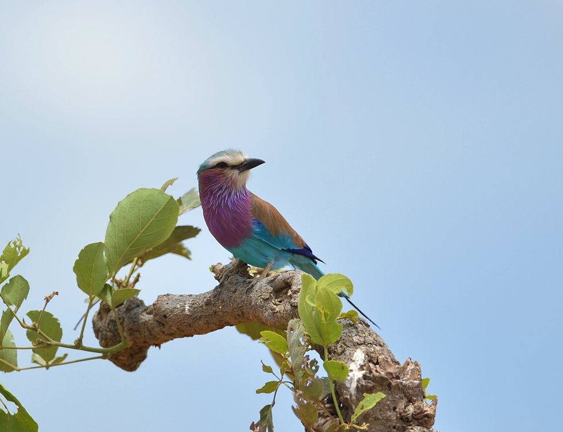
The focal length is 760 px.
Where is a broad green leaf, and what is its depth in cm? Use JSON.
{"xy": [139, 226], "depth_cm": 84.2}
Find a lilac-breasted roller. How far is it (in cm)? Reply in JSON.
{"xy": [249, 218], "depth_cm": 98.5}
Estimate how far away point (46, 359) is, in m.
0.918
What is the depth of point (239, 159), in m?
1.025
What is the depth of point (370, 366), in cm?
73.3
